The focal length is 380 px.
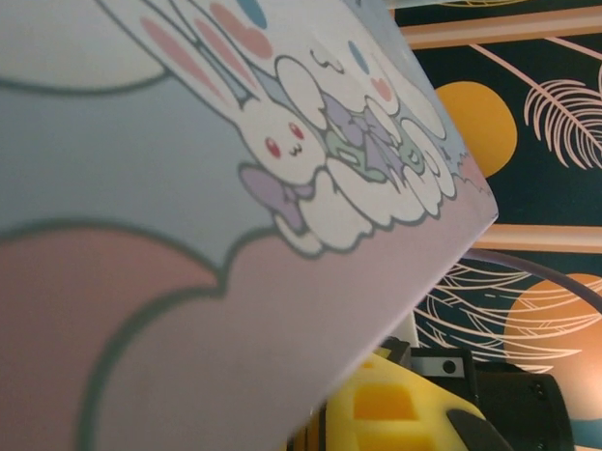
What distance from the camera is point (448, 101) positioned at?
26.04 inches

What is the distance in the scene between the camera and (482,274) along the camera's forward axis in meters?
0.642

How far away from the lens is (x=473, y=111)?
0.651m

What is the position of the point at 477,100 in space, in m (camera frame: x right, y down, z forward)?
(0.302, -0.213, 0.649)

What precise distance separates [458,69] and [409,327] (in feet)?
1.957

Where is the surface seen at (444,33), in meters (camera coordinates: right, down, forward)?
(0.252, -0.336, 0.665)

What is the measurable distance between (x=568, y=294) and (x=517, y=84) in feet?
1.159

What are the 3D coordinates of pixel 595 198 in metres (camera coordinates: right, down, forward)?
(0.467, -0.043, 0.600)

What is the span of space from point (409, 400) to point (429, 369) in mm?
126

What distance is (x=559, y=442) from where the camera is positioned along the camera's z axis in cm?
20.4

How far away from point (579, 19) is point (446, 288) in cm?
48.2

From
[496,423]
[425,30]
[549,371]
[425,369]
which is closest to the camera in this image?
[425,369]

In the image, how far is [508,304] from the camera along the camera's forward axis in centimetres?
63.0

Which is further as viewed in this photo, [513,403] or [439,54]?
[439,54]

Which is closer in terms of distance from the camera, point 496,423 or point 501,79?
point 496,423

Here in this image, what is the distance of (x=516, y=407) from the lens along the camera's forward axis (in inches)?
8.42

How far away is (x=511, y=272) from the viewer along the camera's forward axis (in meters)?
0.630

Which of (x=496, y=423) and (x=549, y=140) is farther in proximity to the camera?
(x=549, y=140)

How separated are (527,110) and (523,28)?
0.138m

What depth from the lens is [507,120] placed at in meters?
0.637

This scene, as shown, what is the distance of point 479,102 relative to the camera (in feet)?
2.127

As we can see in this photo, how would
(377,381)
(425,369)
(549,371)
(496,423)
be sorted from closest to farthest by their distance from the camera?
(377,381), (425,369), (496,423), (549,371)

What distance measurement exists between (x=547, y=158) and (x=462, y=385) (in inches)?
22.92
